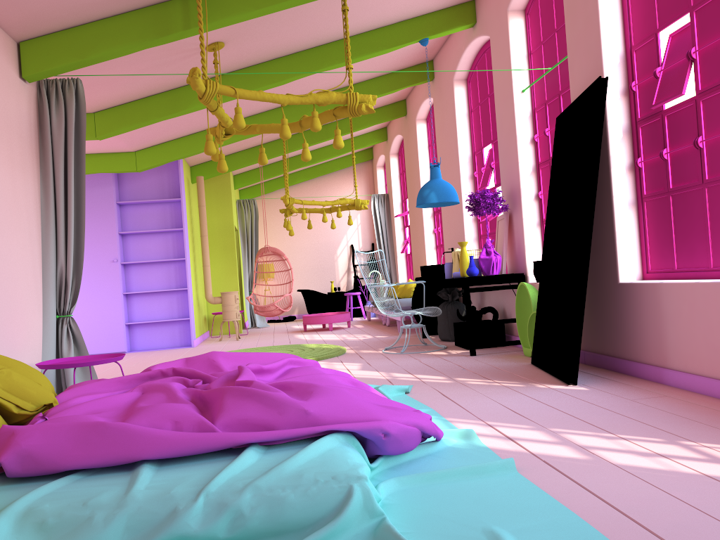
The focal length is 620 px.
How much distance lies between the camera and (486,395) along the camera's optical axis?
4.37m

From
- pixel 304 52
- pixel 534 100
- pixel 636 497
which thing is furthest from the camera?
pixel 304 52

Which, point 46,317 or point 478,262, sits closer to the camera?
point 46,317

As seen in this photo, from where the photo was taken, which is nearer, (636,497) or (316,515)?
(316,515)

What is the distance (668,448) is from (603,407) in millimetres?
893

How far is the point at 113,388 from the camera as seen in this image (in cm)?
332

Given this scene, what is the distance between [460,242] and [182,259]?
4.96 meters

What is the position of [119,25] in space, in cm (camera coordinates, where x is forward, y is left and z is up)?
(500, 193, 202)

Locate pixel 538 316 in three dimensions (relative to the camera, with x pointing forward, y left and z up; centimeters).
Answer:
(556, -160, -35)

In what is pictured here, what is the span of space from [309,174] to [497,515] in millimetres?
13622

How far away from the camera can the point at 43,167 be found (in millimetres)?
5204

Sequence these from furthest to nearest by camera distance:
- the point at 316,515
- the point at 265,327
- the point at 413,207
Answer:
the point at 265,327 > the point at 413,207 > the point at 316,515

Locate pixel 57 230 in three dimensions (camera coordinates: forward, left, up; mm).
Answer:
(5182, 2515, 390)

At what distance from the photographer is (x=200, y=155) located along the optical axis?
34.2 ft

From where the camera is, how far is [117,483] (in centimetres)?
222

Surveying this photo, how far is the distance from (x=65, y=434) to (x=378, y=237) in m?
11.7

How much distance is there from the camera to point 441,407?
409cm

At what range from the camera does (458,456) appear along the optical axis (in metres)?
2.97

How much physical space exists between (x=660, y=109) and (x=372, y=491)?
365 centimetres

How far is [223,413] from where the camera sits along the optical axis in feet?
8.36

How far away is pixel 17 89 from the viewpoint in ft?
15.9

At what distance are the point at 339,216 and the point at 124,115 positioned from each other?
4622 millimetres
